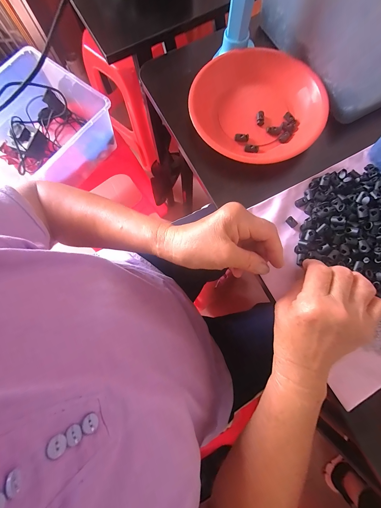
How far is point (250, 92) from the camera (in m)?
0.30
